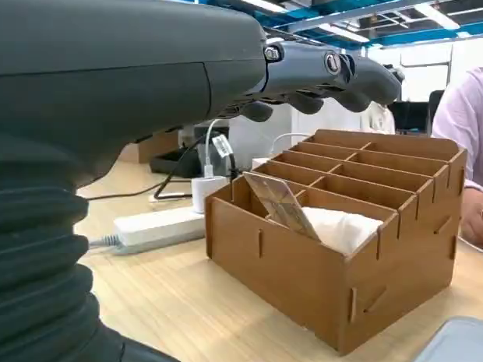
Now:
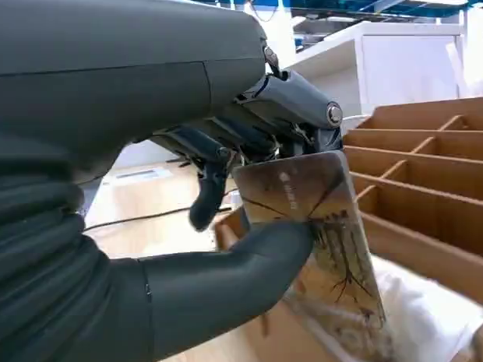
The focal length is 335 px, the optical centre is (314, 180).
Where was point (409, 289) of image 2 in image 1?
[348, 220]
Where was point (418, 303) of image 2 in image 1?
[352, 224]
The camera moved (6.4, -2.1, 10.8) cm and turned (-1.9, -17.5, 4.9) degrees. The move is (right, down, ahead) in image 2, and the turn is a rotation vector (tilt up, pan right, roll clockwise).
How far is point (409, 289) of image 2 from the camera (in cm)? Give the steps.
Same point in image 1: (348, 220)
Lens distortion: small
Without the rotation = (348, 220) rotated by (1.9, 17.5, -4.9) degrees = (461, 204)
Shift in y = 204 - 289 = -85 px
Pixels from centre = 204 - 180 = 24 px
Depth = (focal length × move down - pixels from centre × move ahead) / shift = (335 × (-2.1) - 24 × 10.8) / (-85) = (-703.5 - 259.2) / (-85) = -962.7 / (-85) = 11.3 cm
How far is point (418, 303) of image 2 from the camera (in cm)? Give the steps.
Same point in image 1: (352, 224)
Lens distortion: small
Without the rotation = (352, 224) rotated by (1.9, 17.5, -4.9) degrees = (466, 208)
Shift in y = 208 - 303 = -95 px
Pixels from centre = 208 - 180 = 28 px
Depth = (focal length × move down - pixels from centre × move ahead) / shift = (335 × (-2.1) - 28 × 10.8) / (-95) = (-703.5 - 302.4) / (-95) = -1005.9 / (-95) = 10.6 cm
